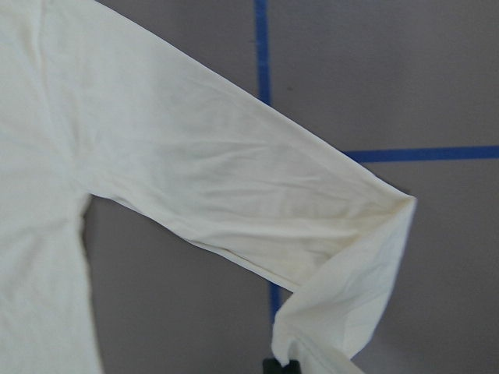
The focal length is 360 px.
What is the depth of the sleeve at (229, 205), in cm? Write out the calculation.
Physical size ~ 35.4 cm
Edge pixels: (51, 92), (385, 305)
Apparent size = sqrt((385 - 51)**2 + (305 - 92)**2) = 396 px
Depth = focal length * physical size / apparent size = 360 * 35.4 / 396 = 32.2 cm
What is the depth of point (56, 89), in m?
0.331
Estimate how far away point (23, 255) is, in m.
0.361
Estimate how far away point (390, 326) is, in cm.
32.5
